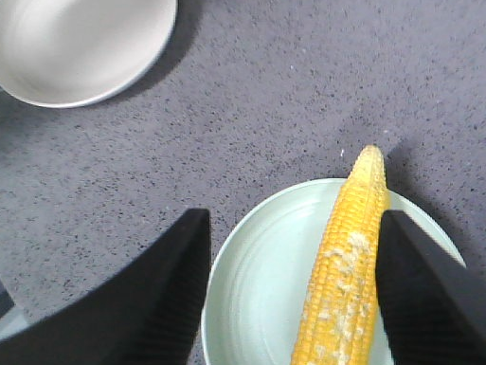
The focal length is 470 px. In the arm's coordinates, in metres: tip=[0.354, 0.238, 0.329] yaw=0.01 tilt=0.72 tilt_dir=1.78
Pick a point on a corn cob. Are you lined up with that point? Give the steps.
Corn cob: at (339, 311)
Spot straight below the gripper: (339, 272)
Offset right in the picture ≈ 0.000 m
Offset up in the picture ≈ -0.023 m
Picture right, in the arm's axes = (cos(yaw), sin(yaw)) = (cos(0.01), sin(0.01)) = (1.000, 0.010)
Picture up, in the arm's axes = (-sin(yaw), cos(yaw)) = (-0.010, 1.000)
Move = offset right * picture right + offset up * picture up = 0.000 * (1.000, 0.010) + (-0.023) * (-0.010, 1.000) = (0.000, -0.023) m
Goal = tip + move = (0.354, 0.238) + (0.000, -0.023) = (0.354, 0.215) m
Distance to move = sqrt(0.000^2 + (-0.023)^2) = 0.023 m
Lined up (within 0.02 m)? 0.023 >= 0.02, so no
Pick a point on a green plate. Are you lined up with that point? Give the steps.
Green plate: at (261, 268)
Spot straight below the gripper: (339, 272)
Offset right in the picture ≈ -0.062 m
Offset up in the picture ≈ 0.005 m
Picture right, in the arm's axes = (cos(yaw), sin(yaw)) = (cos(0.01), sin(0.01)) = (1.000, 0.010)
Picture up, in the arm's axes = (-sin(yaw), cos(yaw)) = (-0.010, 1.000)
Move = offset right * picture right + offset up * picture up = -0.062 * (1.000, 0.010) + 0.005 * (-0.010, 1.000) = (-0.062, 0.004) m
Goal = tip + move = (0.354, 0.238) + (-0.062, 0.004) = (0.292, 0.242) m
Distance to move = sqrt((-0.062)^2 + 0.004^2) = 0.062 m
Lined up (within 0.02 m)? 0.062 >= 0.02, so no
